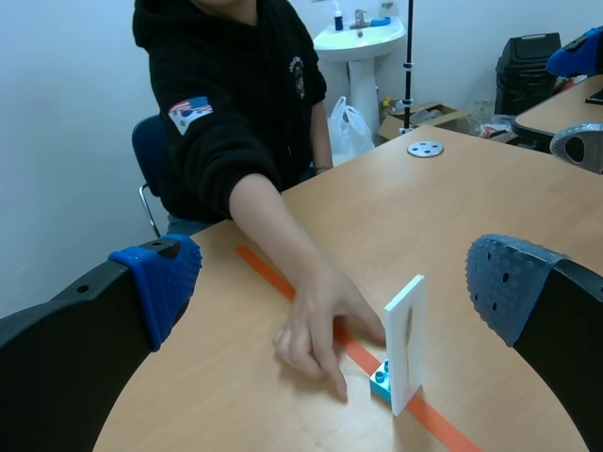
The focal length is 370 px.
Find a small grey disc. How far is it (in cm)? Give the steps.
Location: (424, 150)
Endpoints: (407, 149), (443, 149)
Size in the image = 443 - 407 = 36 px
Real size ~ 7.6 cm
Depth = focal length * real size / size in the image = 370 * 7.6 / 36 = 78.1 cm
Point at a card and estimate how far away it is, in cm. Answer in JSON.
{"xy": [405, 344], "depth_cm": 30.9}
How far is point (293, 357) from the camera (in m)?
0.39
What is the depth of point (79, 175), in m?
0.93
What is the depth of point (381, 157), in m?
0.82
